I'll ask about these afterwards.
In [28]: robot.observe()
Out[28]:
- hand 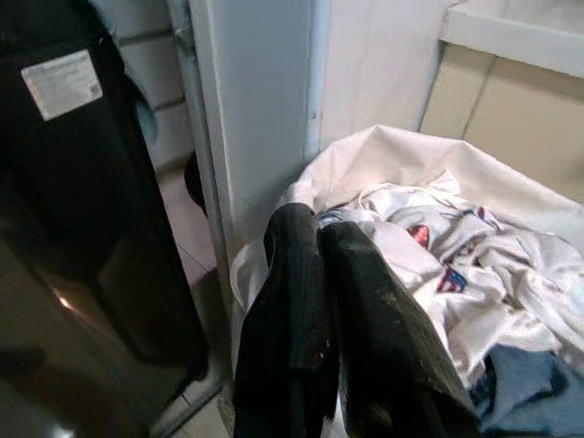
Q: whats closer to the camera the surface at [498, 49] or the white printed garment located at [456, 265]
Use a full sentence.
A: Of the surface at [498, 49] and the white printed garment located at [456, 265], the one in front from the camera's view is the white printed garment located at [456, 265].
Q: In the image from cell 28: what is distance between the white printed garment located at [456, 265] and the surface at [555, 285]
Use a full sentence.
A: Taking depth into account, the white printed garment located at [456, 265] and the surface at [555, 285] are 75 millimeters apart.
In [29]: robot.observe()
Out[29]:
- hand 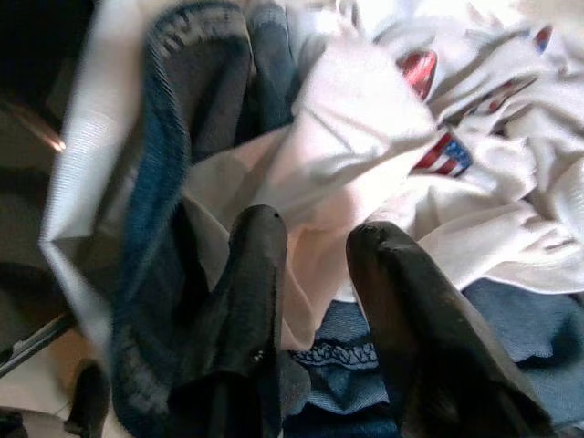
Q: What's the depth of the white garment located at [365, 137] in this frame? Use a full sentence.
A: From the viewpoint of this photo, the white garment located at [365, 137] is 153 millimeters away.
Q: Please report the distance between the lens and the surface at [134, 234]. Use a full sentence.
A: The distance from the camera to the surface at [134, 234] is 109 millimeters.
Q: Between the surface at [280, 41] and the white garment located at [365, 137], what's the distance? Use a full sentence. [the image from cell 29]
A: distance from the surface at [280, 41] to the white garment located at [365, 137] is roughly 58 millimeters
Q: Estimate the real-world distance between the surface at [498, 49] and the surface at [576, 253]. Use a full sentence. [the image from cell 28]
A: The real-world distance between the surface at [498, 49] and the surface at [576, 253] is approximately 221 millimeters.
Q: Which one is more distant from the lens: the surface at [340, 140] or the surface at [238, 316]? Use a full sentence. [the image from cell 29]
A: Out of the surface at [340, 140] and the surface at [238, 316], the one further from the camera is the surface at [340, 140].
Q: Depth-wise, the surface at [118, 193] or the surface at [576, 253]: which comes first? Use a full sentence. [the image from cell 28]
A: When the surface at [118, 193] and the surface at [576, 253] are compared by distance to the camera, the closer is the surface at [576, 253].
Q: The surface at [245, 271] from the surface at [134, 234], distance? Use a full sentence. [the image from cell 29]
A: Going straight from the surface at [245, 271] to the surface at [134, 234] covers 56 millimeters.
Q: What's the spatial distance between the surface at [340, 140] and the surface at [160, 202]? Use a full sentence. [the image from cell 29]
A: The real-world distance between the surface at [340, 140] and the surface at [160, 202] is approximately 77 millimeters.
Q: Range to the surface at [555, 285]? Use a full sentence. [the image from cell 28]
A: The distance between the lens and the surface at [555, 285] is 283 millimeters.
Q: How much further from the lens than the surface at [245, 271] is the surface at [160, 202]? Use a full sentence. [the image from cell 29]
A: Depth-wise, the surface at [160, 202] exceeds the surface at [245, 271] by 42 millimeters.
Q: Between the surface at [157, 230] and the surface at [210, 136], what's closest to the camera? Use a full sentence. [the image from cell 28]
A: Between the surface at [157, 230] and the surface at [210, 136], the one more in the foreground is the surface at [210, 136].
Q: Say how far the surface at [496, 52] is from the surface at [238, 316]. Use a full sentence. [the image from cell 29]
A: In the real scene, the surface at [496, 52] and the surface at [238, 316] are separated by 195 millimeters, point to point.
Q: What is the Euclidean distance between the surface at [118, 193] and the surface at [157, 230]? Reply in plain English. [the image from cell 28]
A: Straight-line distance, the surface at [118, 193] to the surface at [157, 230]: 100 millimeters.
